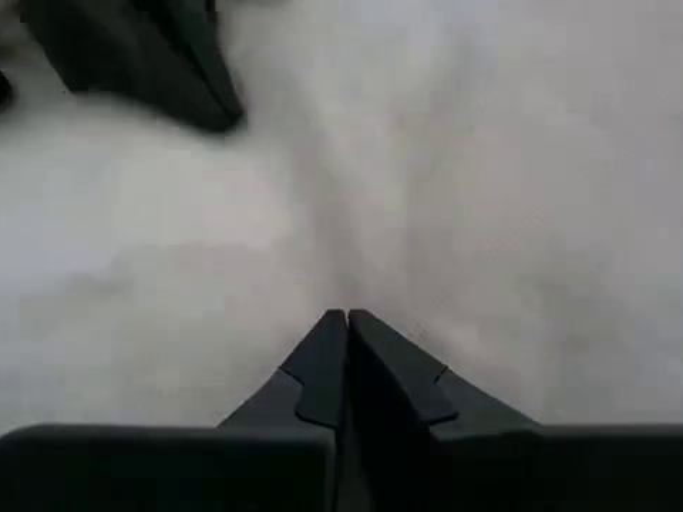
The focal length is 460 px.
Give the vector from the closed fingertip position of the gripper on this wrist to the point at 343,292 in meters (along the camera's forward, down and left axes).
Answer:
(0.027, -0.008, 0.004)

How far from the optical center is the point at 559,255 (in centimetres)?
14.0

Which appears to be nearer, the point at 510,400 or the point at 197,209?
the point at 510,400

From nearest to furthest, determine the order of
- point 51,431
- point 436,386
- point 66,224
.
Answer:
point 51,431 < point 436,386 < point 66,224

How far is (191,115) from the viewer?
0.579 ft

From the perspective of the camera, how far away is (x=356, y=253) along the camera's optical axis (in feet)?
0.472

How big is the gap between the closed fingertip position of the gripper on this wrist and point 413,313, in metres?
0.025

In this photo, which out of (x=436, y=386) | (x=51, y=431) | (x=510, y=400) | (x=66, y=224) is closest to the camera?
(x=51, y=431)

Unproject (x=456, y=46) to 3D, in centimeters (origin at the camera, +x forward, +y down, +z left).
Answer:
(20.4, -9.1, -4.9)

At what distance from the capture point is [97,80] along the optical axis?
178mm

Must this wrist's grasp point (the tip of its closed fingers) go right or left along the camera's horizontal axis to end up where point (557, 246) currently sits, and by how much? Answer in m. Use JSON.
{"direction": "right", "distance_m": 0.060}

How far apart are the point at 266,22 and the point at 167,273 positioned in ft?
0.455

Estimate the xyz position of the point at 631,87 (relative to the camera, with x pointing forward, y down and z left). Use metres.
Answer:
(0.182, -0.064, -0.110)

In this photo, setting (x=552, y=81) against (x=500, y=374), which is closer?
(x=500, y=374)

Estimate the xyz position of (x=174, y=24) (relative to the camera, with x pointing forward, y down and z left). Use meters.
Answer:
(0.175, -0.090, 0.065)

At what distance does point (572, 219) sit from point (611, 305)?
0.031 metres

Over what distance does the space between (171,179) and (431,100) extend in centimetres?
10.5

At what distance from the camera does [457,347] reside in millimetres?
124

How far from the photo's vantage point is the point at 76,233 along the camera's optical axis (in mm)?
149

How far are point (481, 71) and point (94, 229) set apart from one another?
16.0 cm

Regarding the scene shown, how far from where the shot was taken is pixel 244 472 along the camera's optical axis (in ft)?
0.112

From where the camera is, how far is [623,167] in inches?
6.29

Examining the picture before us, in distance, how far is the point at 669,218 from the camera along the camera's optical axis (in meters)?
0.146

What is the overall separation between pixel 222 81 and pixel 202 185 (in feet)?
0.149

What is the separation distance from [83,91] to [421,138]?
0.137 m

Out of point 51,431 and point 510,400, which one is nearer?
point 51,431

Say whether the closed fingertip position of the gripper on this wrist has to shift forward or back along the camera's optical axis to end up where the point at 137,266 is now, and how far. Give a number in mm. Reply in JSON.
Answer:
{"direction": "forward", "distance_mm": 33}
